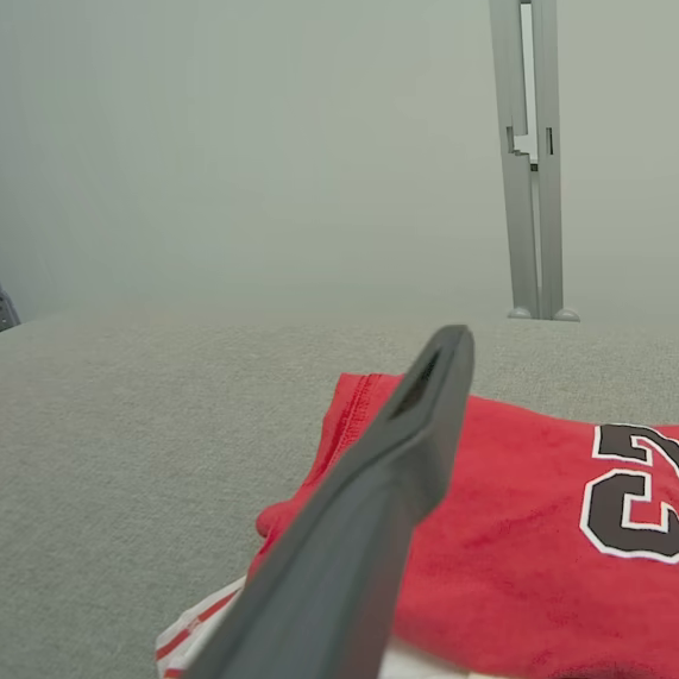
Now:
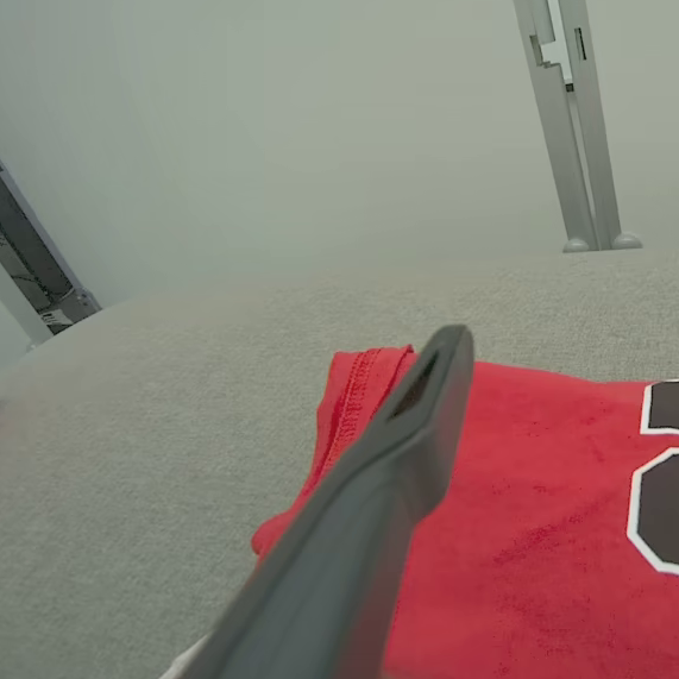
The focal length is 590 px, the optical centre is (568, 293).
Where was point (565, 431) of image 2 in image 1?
[533, 451]
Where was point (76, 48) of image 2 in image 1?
[60, 59]
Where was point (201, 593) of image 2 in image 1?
[188, 571]
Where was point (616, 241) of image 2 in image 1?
[557, 315]
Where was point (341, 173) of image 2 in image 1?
[306, 217]
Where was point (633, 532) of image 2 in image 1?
[584, 525]
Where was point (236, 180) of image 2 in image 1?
[196, 208]
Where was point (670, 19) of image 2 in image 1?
[628, 133]
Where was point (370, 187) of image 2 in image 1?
[331, 234]
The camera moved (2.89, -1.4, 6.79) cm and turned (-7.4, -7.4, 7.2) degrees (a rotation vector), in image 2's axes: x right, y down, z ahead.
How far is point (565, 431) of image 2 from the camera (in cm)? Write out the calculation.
Match in image 1: (533, 451)
Lens distortion: small
Without the rotation = (533, 451) rotated by (7.4, 7.4, -7.2) degrees = (624, 370)
Disparity in y = 370 - 431 = -61 px
Pixels from centre = 370 - 293 = 77 px
Depth = (focal length · move down - pixels from centre · move ahead) / disparity = (590 · (-1.4) - 77 · 6.79) / (-61) = (-826 - 522.83) / (-61) = -1348.83 / (-61) = 22.1 cm
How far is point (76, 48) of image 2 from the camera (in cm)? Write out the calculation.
Match in image 1: (60, 59)
Lens distortion: too large to triangulate
Estimated depth ≈ 85.5 cm
